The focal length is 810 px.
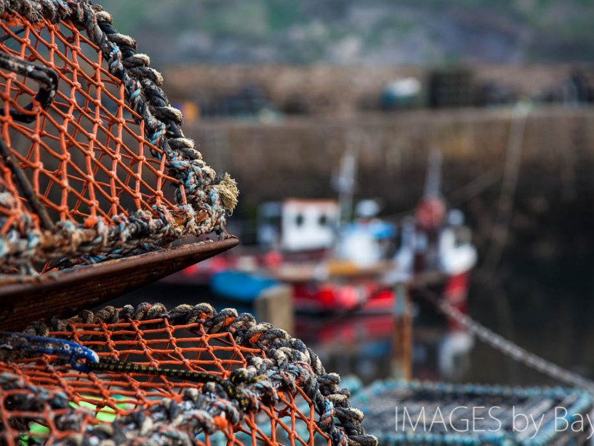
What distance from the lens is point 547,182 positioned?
66.7 ft

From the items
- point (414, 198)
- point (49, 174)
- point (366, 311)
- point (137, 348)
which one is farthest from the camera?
point (414, 198)

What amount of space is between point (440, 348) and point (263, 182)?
7.66m

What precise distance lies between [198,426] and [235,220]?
55.0ft

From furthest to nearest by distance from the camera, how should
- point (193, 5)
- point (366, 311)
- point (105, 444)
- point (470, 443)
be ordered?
1. point (193, 5)
2. point (366, 311)
3. point (470, 443)
4. point (105, 444)

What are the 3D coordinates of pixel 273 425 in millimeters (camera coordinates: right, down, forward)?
(-50, 424, 1693)

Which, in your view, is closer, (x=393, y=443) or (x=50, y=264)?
(x=50, y=264)

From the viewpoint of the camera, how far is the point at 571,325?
14005mm

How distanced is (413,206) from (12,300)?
1833cm

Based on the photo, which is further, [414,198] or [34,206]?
[414,198]

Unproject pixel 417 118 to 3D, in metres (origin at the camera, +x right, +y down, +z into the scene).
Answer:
(2.99, -2.58, 20.13)

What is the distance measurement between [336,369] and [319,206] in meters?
6.12

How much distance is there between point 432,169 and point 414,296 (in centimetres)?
511

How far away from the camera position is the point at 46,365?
66.9 inches

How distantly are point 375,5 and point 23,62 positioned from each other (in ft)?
118

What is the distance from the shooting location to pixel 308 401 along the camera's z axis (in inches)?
69.8

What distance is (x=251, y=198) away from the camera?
19.0 m

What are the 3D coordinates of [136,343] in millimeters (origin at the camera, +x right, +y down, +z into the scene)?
(-373, 280, 1879)

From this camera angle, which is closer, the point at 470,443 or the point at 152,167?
the point at 152,167

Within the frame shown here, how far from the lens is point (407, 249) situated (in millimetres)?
16893

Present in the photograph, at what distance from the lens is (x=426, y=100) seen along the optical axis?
2300 centimetres

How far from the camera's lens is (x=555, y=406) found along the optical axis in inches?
162

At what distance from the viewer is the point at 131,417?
140 centimetres
